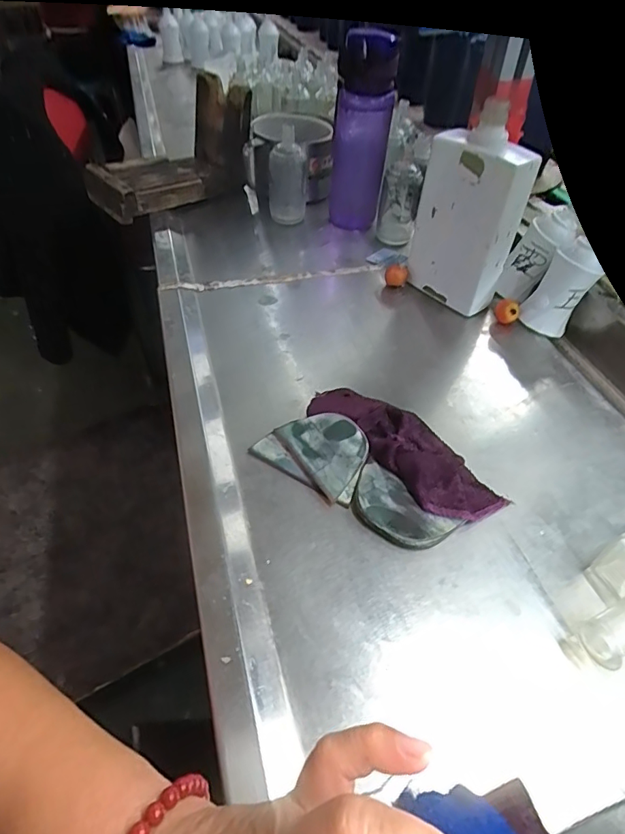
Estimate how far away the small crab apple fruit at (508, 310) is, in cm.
57.4
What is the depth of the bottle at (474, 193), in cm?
54.7
